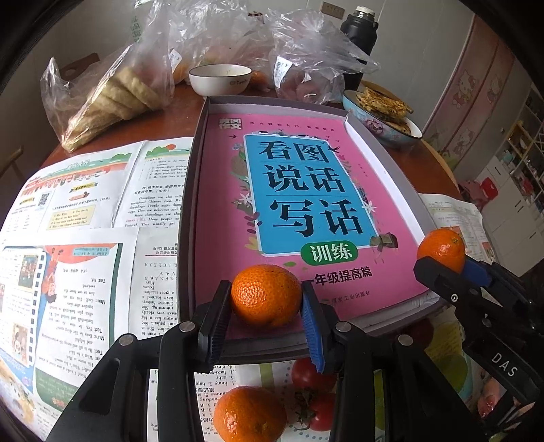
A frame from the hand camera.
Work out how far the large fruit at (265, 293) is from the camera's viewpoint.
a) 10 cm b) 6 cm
a) 10 cm
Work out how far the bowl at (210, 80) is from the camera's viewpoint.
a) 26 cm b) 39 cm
a) 26 cm
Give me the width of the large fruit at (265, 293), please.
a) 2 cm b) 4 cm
b) 4 cm
